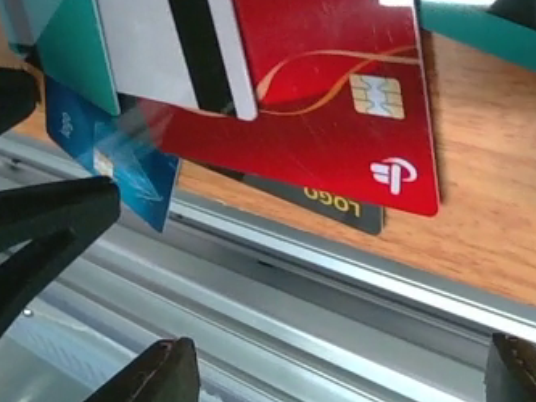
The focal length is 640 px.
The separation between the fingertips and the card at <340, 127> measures 5.2 cm.
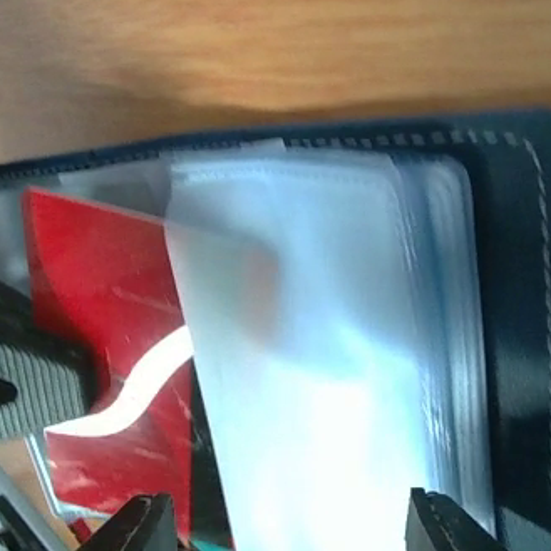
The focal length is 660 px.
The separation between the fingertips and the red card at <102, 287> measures 6.2 cm.
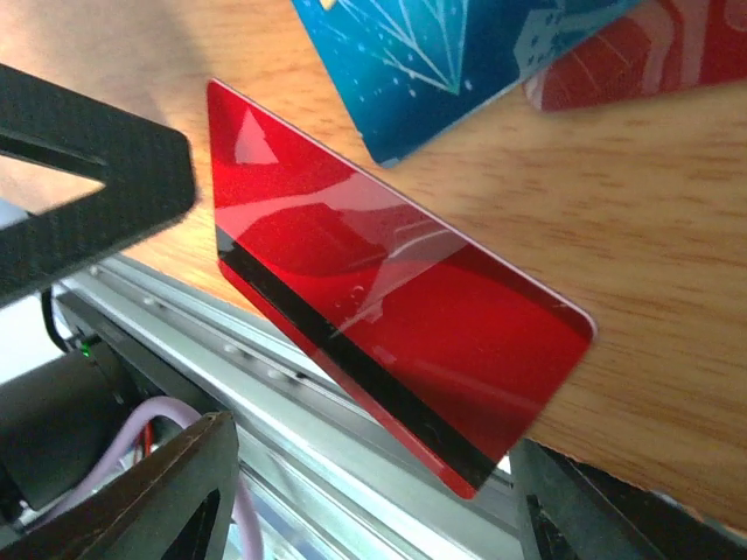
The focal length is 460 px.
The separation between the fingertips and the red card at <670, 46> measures 8.2 cm.
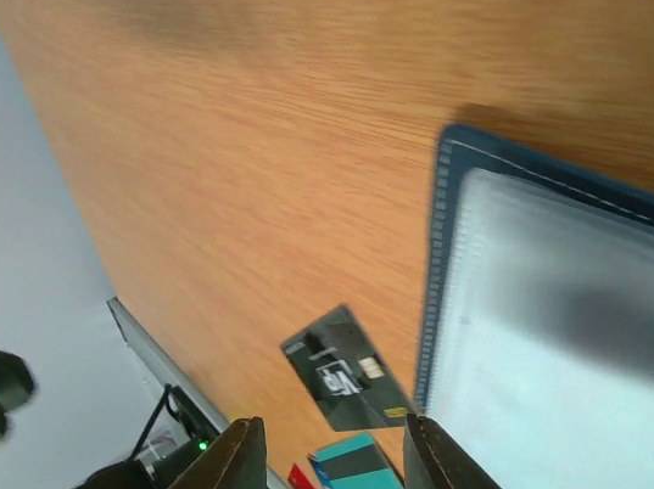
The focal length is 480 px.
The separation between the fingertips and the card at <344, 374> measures 11.5 cm.
